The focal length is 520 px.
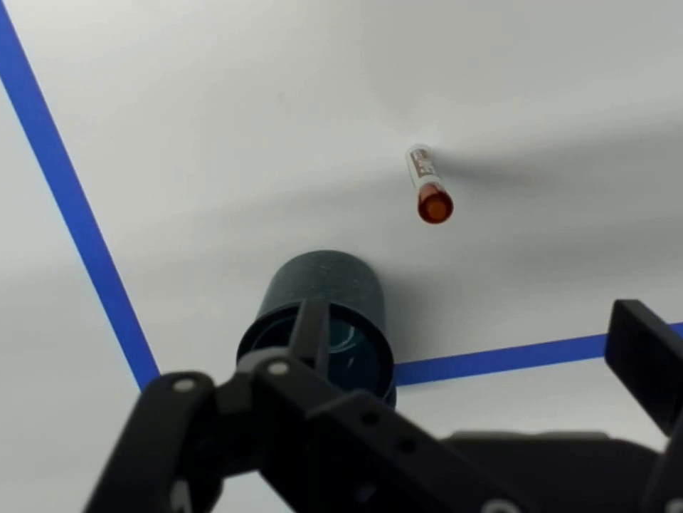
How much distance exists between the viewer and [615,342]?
15.3 centimetres

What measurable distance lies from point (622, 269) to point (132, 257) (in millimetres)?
386

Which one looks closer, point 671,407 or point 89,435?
point 671,407

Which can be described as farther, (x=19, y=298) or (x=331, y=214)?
(x=19, y=298)

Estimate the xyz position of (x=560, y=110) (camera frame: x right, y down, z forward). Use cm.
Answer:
(15.1, -10.1, 35.2)

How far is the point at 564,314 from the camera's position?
0.421 metres

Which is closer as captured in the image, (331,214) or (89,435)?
(331,214)

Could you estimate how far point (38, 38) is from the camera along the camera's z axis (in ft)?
1.158

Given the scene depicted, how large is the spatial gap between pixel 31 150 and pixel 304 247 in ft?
0.675

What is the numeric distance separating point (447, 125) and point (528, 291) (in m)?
0.151

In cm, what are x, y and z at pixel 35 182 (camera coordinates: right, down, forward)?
(-22.4, -5.5, 39.7)

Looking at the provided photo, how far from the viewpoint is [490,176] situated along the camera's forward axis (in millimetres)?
375

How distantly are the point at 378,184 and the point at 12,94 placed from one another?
10.18 inches

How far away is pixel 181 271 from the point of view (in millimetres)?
423

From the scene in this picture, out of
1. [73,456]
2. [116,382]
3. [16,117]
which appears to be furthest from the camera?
[73,456]

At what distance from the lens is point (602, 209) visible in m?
0.381

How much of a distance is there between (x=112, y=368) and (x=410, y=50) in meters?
0.362

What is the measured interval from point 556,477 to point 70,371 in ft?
1.571

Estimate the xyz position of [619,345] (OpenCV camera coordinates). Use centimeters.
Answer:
(8.2, 2.6, 14.9)

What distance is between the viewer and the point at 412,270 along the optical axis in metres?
0.412

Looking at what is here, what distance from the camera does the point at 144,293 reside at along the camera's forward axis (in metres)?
0.434

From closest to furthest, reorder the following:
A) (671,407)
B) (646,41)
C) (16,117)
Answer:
1. (671,407)
2. (646,41)
3. (16,117)

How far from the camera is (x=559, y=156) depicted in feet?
1.202
